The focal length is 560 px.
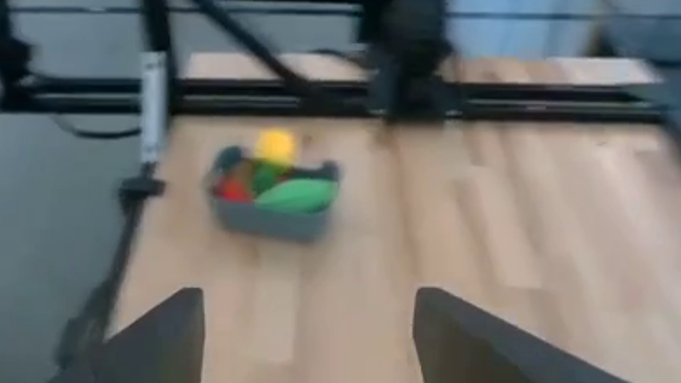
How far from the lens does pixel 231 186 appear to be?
652 millimetres

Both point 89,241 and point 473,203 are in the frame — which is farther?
point 89,241

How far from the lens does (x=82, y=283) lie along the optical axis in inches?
62.22

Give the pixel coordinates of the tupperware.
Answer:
[272,198]

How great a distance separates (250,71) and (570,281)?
22.35 inches

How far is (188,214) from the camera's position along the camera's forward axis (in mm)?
697

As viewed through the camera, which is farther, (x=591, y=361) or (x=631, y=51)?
(x=631, y=51)

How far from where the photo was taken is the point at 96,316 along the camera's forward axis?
573 mm

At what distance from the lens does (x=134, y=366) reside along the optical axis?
67mm

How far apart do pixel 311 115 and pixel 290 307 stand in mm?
348

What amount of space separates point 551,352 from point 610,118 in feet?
2.97

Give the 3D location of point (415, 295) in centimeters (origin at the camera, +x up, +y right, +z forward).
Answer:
(-11.5, 8.0, 63.4)

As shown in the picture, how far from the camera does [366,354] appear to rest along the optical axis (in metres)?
0.58

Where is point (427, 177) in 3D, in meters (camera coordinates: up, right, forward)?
(0.018, 0.113, 0.780)

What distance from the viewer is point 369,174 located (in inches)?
30.63

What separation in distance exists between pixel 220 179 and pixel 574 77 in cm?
61.6

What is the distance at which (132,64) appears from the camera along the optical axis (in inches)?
94.21

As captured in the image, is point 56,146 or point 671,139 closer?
point 671,139
